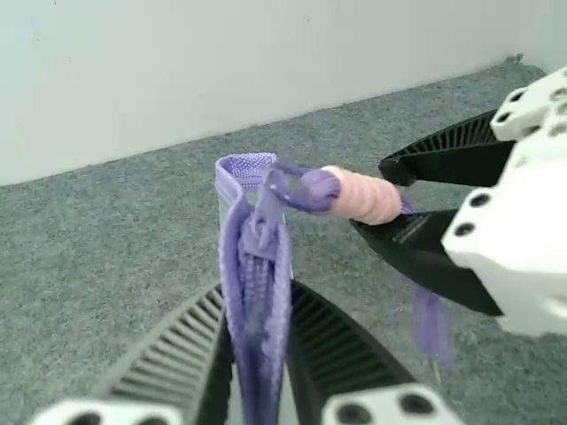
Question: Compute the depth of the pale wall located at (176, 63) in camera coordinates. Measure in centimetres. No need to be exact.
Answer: 44 cm

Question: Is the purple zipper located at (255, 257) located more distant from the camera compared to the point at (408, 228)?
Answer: no

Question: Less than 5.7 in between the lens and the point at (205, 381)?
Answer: yes

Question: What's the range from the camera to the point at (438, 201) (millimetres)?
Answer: 466 mm

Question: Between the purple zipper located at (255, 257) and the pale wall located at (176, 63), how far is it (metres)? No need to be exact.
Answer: 0.40 m

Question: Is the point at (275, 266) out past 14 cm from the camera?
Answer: no

